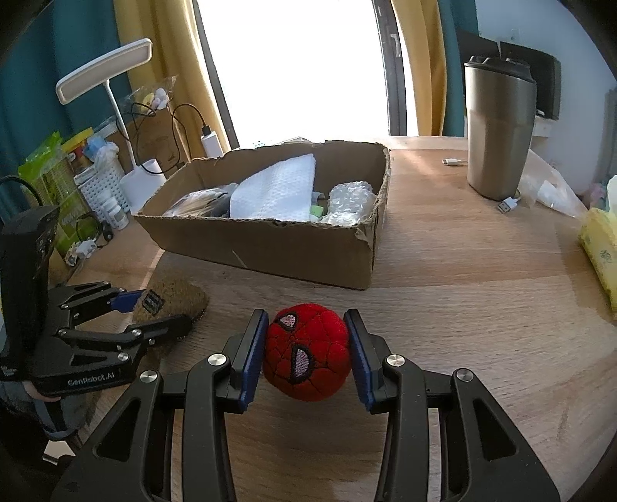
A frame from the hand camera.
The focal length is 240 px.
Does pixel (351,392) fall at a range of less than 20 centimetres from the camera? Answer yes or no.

Yes.

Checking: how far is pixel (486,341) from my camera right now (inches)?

4.6 inches.

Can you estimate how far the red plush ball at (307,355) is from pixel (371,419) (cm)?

6.5 centimetres.

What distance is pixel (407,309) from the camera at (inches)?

6.0 inches.

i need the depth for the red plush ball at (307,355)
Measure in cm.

9.4 centimetres.

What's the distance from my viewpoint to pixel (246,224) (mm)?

148 millimetres.

